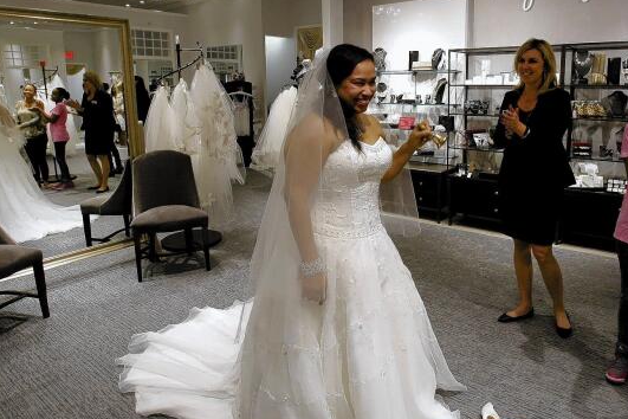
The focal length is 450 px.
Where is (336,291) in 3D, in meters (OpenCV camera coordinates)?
(0.10, 0.32, 1.85)

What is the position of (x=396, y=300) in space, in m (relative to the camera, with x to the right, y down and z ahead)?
(0.37, 0.39, 1.98)

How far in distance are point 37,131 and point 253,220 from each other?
2.29m

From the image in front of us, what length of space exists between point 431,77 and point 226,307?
360 cm

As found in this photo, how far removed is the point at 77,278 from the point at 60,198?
2.62 ft

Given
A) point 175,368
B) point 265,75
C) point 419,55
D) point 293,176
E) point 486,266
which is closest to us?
point 293,176

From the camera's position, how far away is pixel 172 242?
463 cm

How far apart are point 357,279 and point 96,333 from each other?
2.06 m

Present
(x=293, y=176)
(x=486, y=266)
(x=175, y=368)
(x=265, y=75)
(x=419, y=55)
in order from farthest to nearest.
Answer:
1. (x=265, y=75)
2. (x=419, y=55)
3. (x=486, y=266)
4. (x=175, y=368)
5. (x=293, y=176)

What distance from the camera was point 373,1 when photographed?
223 inches

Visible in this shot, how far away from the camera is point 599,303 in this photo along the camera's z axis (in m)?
3.11

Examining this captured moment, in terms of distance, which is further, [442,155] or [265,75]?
[265,75]

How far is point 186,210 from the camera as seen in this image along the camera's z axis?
394 cm

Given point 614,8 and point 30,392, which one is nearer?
point 30,392

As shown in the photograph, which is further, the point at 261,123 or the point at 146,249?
the point at 261,123

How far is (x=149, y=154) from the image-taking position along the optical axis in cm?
404

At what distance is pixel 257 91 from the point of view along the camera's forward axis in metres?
9.46

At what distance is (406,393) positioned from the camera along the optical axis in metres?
2.03

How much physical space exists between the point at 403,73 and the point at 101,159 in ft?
11.4

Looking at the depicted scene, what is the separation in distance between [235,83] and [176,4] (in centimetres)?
382

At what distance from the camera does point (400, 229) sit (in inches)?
101

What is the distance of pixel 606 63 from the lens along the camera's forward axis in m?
3.90

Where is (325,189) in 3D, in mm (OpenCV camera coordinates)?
(54, -82, 1829)
